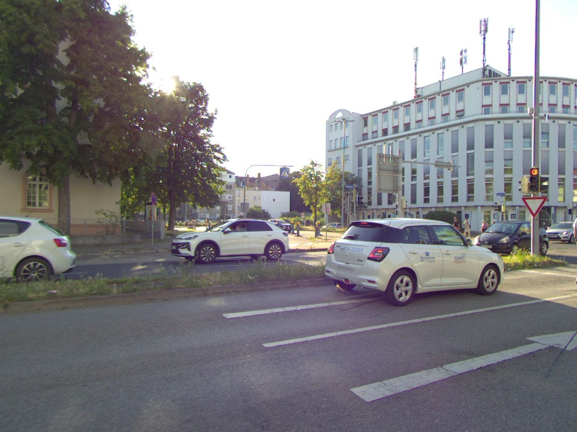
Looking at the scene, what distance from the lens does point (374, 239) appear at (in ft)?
21.9

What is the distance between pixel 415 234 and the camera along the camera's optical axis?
7251 millimetres

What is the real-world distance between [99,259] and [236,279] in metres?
3.28

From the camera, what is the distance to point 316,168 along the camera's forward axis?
54.3 m

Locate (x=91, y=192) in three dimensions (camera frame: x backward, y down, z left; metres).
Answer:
(-23.22, -1.39, 12.09)

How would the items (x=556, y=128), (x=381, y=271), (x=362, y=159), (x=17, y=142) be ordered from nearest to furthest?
(x=381, y=271) < (x=17, y=142) < (x=556, y=128) < (x=362, y=159)

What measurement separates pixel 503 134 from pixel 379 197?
21.8 metres

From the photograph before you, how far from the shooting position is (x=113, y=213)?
23793 mm

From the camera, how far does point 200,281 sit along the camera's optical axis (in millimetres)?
7374

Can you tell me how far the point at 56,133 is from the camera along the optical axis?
17.5 m

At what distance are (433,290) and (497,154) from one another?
176 ft

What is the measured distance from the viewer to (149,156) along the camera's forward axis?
19.8 metres

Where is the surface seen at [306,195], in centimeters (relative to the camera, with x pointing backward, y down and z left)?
(-5523, -291, -269)

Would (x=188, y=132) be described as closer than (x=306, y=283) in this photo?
No

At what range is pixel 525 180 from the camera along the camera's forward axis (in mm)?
54577

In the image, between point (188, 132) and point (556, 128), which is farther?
point (556, 128)

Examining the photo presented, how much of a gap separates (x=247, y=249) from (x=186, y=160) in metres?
26.7

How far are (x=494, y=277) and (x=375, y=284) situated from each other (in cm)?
309

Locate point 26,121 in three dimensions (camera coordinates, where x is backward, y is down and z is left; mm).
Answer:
(-16938, -4080, 11742)

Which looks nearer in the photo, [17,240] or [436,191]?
[17,240]

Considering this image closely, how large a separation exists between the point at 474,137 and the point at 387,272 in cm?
5531

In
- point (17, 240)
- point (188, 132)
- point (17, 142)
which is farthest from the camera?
point (188, 132)

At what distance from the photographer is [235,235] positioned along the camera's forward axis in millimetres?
13410
